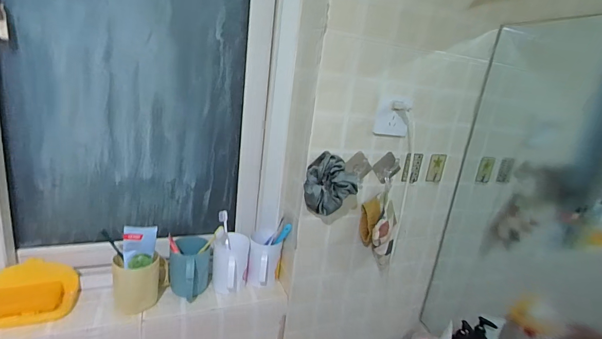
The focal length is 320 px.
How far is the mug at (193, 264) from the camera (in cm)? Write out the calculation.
Edge pixels: (195, 235), (189, 301)
True span ≈ 14.2 cm
Span in the image = sqrt((195 - 189)^2 + (301 - 235)^2) = 66 px
Distance from the camera = focal length * true span / span in the image = 320 * 14.2 / 66 = 68.8 cm
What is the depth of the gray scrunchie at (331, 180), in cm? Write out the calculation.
Edge pixels: (311, 211), (354, 172)
True span ≈ 11.7 cm
Span in the image = sqrt((354 - 311)^2 + (211 - 172)^2) = 58 px
Distance from the camera = focal length * true span / span in the image = 320 * 11.7 / 58 = 64.6 cm
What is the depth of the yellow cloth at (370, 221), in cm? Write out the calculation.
Edge pixels: (372, 197), (367, 246)
True span ≈ 11.3 cm
Span in the image = sqrt((372 - 367)^2 + (246 - 197)^2) = 49 px
Distance from the camera = focal length * true span / span in the image = 320 * 11.3 / 49 = 73.8 cm
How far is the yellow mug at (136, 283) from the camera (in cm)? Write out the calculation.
Edge pixels: (121, 259), (121, 314)
True span ≈ 10.9 cm
Span in the image = 314 - 259 = 55 px
Distance from the camera = focal length * true span / span in the image = 320 * 10.9 / 55 = 63.4 cm
